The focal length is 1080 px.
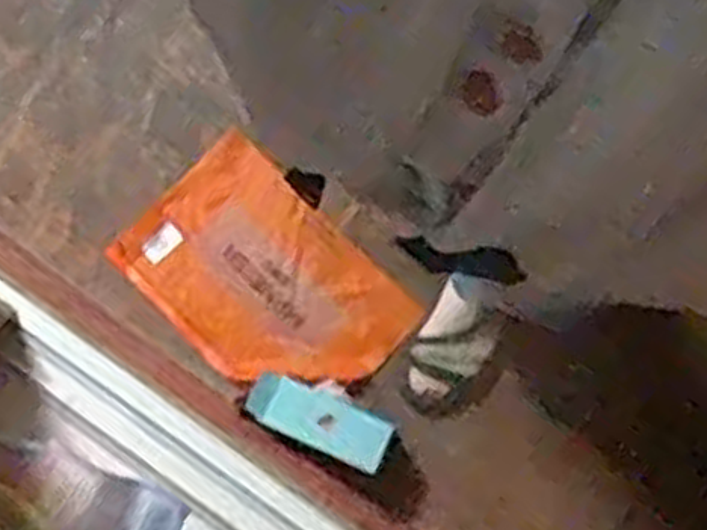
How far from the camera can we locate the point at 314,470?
123.2cm

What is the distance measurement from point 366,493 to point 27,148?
0.62 meters

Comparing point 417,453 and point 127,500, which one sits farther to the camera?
point 417,453

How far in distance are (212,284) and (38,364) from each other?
28.0 centimetres

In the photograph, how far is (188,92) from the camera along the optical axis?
1.42 meters

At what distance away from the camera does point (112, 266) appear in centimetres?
136.7

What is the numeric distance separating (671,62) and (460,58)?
60mm

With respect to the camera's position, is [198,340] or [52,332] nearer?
[52,332]

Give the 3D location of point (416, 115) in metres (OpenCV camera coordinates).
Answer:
(0.018, -0.044, 0.315)

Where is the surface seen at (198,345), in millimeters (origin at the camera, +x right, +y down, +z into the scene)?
(-190, 98, 1320)

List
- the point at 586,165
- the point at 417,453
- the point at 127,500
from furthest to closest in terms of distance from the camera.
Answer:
1. the point at 417,453
2. the point at 127,500
3. the point at 586,165

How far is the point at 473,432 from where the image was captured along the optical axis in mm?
1287

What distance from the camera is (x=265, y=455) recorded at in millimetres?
1239

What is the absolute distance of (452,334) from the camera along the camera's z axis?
1302 millimetres

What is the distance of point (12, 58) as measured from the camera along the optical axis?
4.642ft

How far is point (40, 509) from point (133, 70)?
0.64 meters

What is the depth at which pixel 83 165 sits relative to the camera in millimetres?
1402

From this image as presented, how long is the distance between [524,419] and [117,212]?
0.58m

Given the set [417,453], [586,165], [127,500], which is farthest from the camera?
[417,453]

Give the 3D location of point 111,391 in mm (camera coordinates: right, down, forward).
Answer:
(-263, 138, 1170)

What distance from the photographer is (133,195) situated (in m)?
1.39

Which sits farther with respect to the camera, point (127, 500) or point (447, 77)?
point (127, 500)

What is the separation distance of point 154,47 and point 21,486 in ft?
2.13
